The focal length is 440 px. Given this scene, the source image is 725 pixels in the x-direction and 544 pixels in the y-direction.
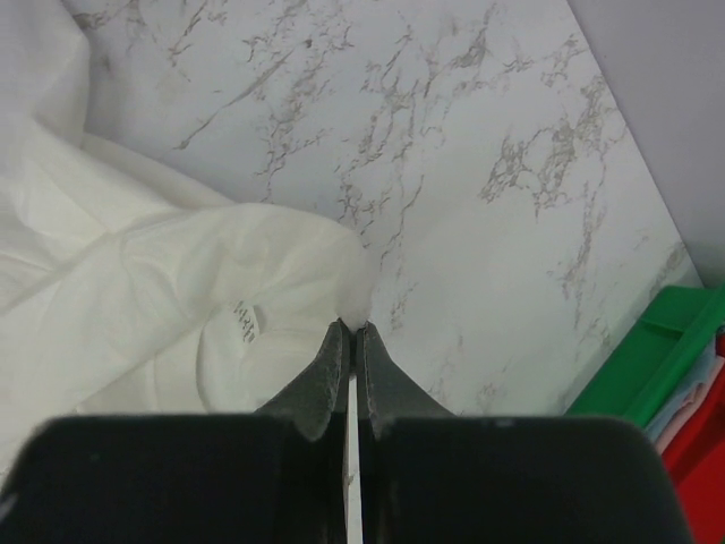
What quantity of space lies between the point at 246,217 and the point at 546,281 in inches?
9.66

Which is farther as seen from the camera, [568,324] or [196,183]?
[568,324]

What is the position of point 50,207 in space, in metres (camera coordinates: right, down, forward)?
(-0.151, -0.032, 0.213)

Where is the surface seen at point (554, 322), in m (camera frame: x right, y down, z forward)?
(0.156, 0.040, 0.354)

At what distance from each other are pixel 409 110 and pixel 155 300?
19.0 centimetres

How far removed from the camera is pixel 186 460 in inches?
1.27

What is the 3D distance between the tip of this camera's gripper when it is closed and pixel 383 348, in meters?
0.029

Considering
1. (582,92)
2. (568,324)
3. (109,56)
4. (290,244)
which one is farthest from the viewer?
(568,324)

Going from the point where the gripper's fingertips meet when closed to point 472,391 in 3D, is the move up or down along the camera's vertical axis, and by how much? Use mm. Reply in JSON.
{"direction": "down", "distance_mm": 70}

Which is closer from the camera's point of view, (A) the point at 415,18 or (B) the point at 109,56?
(B) the point at 109,56

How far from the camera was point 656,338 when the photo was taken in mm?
356

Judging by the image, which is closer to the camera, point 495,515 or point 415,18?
point 495,515

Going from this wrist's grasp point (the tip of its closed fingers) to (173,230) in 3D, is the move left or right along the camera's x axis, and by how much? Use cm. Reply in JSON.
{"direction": "left", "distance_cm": 8.5}

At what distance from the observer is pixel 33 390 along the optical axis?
0.221 metres

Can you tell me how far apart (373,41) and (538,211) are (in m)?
0.169

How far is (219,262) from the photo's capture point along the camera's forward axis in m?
0.209

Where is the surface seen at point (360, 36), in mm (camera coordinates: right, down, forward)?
(0, -143, 266)

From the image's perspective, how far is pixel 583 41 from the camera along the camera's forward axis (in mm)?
319

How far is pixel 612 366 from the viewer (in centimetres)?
37.1

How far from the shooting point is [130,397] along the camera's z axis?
23.5cm

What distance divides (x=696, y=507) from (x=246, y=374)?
406mm

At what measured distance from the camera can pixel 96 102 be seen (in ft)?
0.745

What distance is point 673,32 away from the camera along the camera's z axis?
275mm

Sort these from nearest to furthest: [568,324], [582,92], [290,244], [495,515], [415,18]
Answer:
1. [495,515]
2. [290,244]
3. [415,18]
4. [582,92]
5. [568,324]

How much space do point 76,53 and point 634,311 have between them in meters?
0.436

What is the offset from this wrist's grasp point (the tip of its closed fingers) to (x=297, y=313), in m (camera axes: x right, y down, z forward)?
(-0.027, -0.002, 0.054)

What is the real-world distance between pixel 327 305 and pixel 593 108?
0.907 ft
